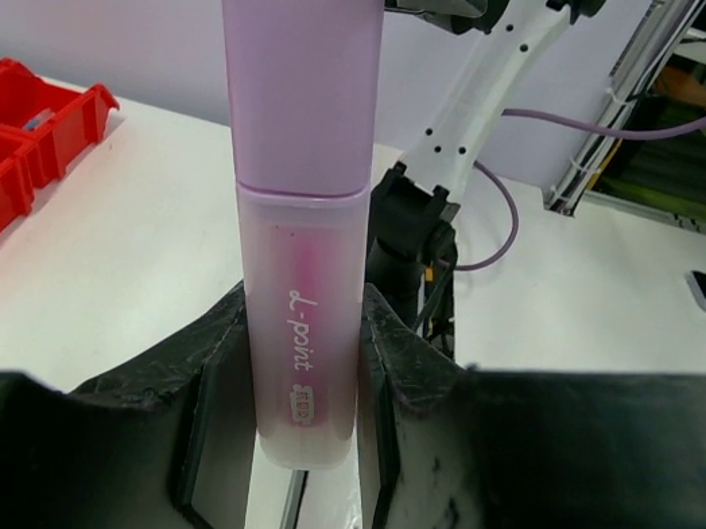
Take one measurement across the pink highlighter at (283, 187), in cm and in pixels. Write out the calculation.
True size ≈ 2.5 cm
Opposite edges: (236, 187), (369, 187)
Size in pixels = 369 - 236 = 133 px
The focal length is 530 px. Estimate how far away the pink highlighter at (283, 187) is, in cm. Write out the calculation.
Distance from the camera = focal length × true size / size in pixels = 530 × 2.5 / 133 = 10.0 cm
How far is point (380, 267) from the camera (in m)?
0.55
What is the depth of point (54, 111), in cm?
70.9
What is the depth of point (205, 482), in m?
0.08
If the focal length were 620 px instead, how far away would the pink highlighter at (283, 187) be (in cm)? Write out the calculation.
Distance from the camera = focal length × true size / size in pixels = 620 × 2.5 / 133 = 11.7 cm
